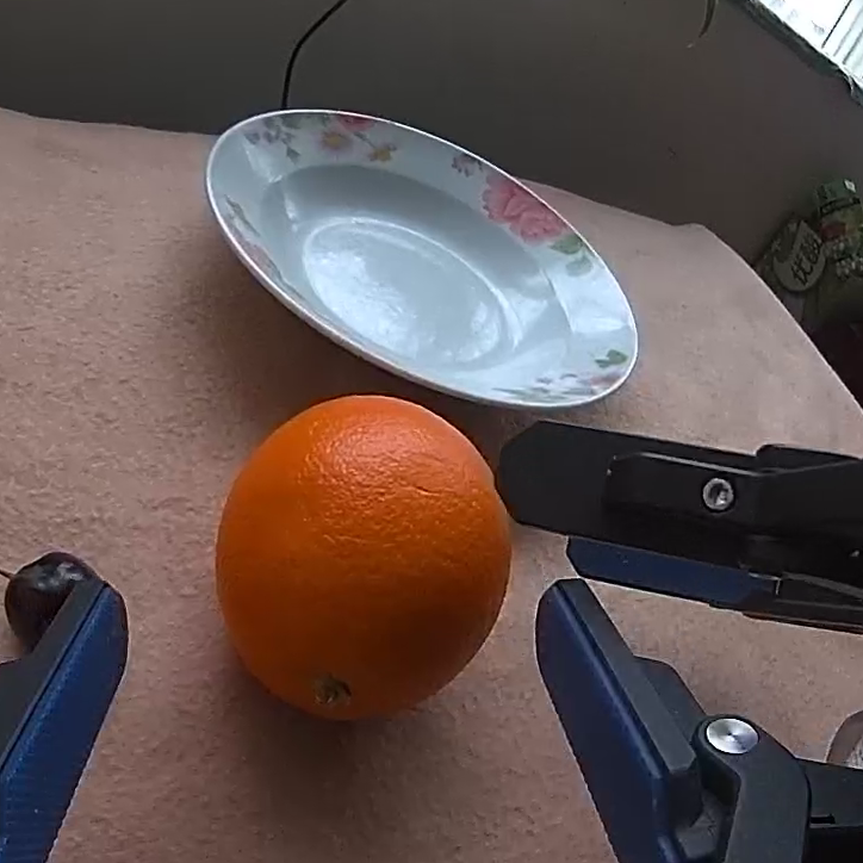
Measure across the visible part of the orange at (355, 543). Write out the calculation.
True size: about 6.5 cm
Endpoints: (306, 411), (416, 703)
Size in pixels = sqrt((416 - 306)^2 + (703 - 411)^2) = 312 px
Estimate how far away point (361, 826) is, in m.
0.143
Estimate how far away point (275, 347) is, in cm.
24.5
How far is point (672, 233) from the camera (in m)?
0.479
